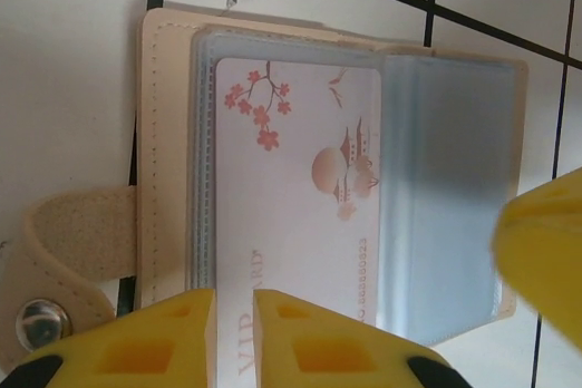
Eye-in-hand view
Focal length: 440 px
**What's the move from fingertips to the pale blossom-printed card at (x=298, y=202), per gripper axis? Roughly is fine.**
Right: 2 cm, up: 1 cm, forward: 3 cm

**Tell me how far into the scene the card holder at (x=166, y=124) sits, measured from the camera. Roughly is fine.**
~10 cm

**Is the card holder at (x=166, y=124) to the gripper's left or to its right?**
Left

